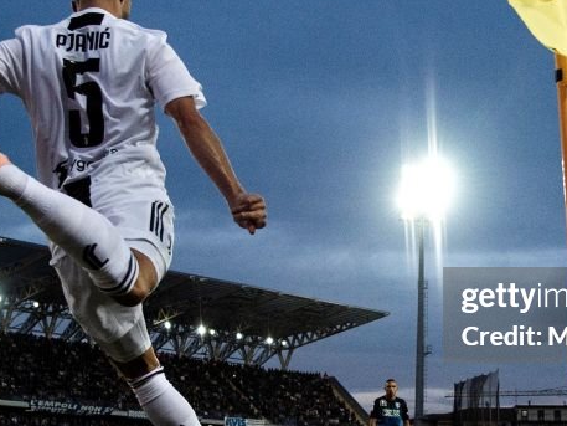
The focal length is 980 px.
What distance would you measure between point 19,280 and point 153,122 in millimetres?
42211

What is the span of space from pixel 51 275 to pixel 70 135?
41575 mm

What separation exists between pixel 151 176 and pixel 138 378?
125 cm

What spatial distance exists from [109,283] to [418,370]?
94.5 ft

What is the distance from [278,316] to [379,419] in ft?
125

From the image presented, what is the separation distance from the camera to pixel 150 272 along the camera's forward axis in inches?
176

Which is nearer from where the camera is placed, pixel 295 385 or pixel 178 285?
pixel 178 285

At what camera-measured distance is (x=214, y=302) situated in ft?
164

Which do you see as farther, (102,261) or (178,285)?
(178,285)

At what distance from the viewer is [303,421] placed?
5396cm

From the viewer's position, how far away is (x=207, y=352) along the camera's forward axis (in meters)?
53.7

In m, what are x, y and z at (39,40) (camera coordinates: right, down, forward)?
(-1.18, -0.83, 4.73)

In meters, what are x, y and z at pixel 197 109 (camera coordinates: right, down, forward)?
(-0.39, -0.48, 4.51)

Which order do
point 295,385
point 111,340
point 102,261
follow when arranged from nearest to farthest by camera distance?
point 102,261
point 111,340
point 295,385

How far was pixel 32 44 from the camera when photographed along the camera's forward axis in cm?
472

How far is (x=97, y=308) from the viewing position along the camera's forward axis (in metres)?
4.67

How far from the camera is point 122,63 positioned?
4.60 meters

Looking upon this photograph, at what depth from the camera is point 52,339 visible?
49617mm

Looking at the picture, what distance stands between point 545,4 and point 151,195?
4332 millimetres

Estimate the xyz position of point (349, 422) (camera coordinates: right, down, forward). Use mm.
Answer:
(3781, 11965, 56426)

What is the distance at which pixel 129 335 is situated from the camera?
4962 mm

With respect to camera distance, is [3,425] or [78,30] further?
[3,425]

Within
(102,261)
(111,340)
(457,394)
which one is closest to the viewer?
(102,261)
